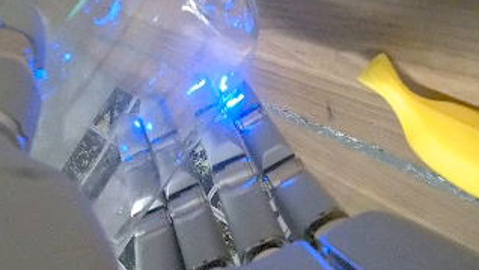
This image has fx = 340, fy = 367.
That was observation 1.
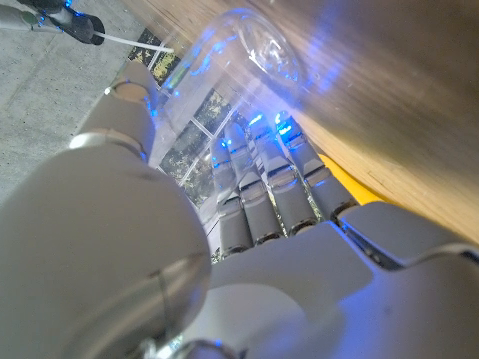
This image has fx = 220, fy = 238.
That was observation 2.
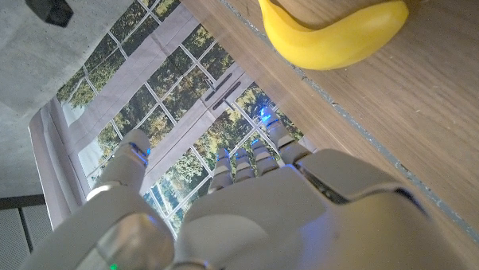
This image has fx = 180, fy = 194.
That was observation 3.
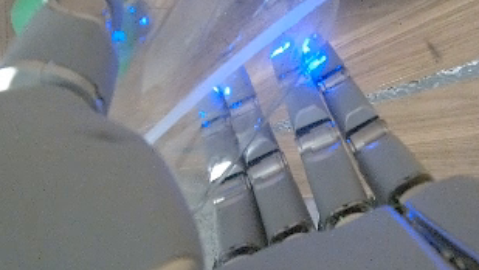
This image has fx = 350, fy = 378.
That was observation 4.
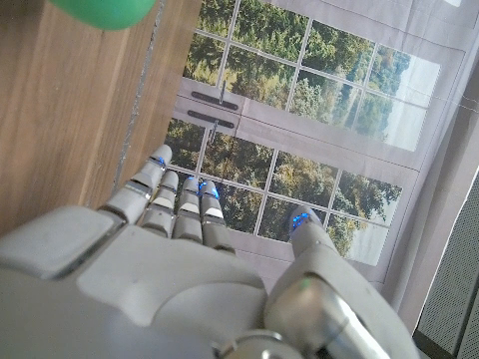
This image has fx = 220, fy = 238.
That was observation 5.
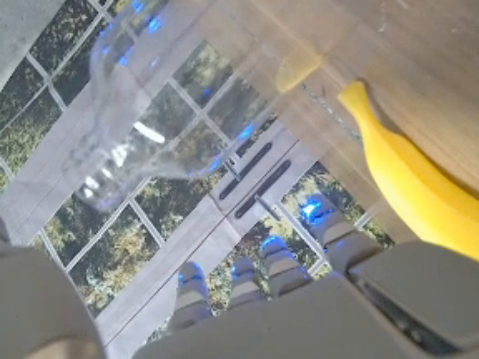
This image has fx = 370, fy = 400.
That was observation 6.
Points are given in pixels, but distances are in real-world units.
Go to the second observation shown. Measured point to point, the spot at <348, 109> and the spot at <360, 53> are 4.1 cm apart.
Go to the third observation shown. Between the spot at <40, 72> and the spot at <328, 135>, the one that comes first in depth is the spot at <328, 135>.
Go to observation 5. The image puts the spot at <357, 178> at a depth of 65.9 cm.
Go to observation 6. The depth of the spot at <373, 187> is 41.1 cm.
